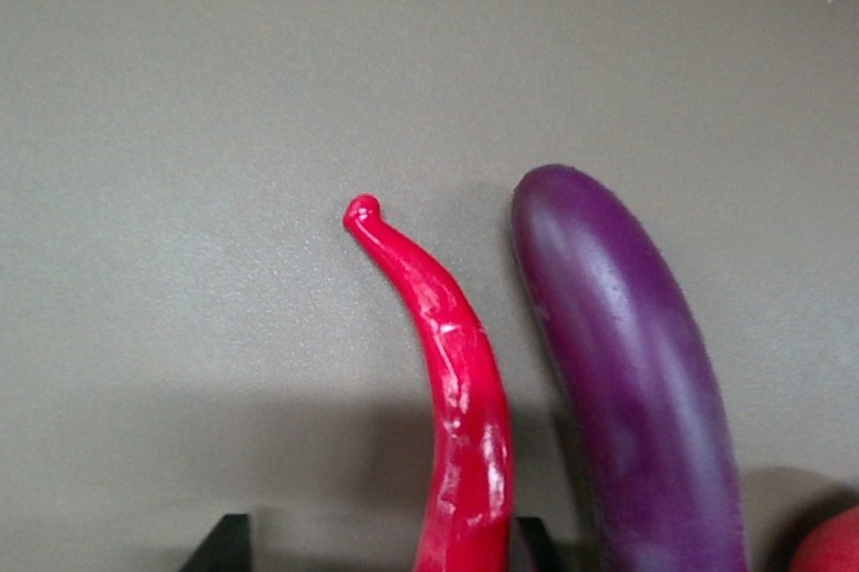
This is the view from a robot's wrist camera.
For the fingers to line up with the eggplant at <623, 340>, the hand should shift 63 millimeters right.
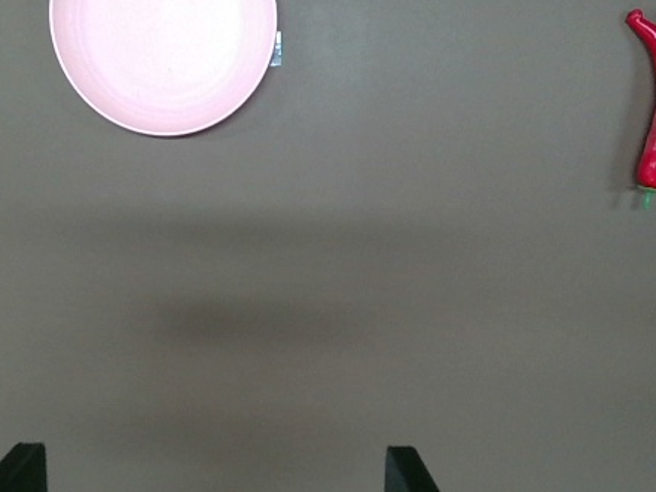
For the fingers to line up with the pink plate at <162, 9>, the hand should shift 73 millimeters left.
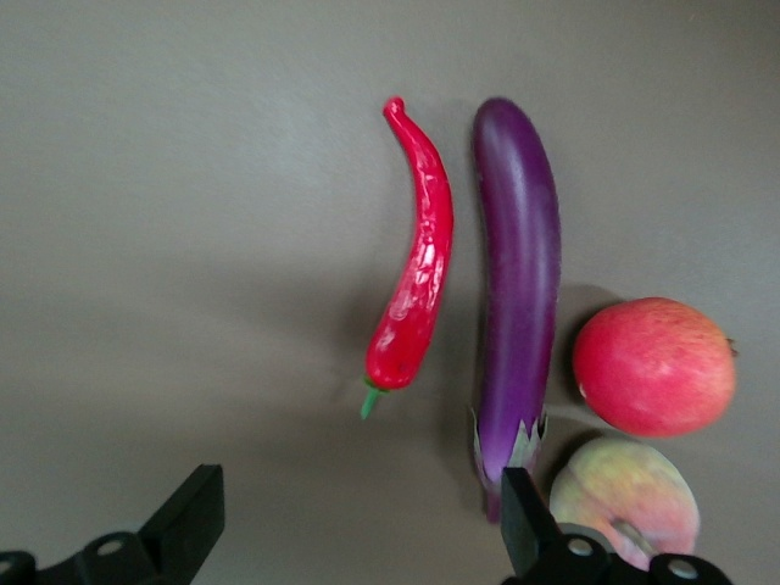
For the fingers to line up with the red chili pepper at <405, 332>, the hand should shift 16 millimeters right.
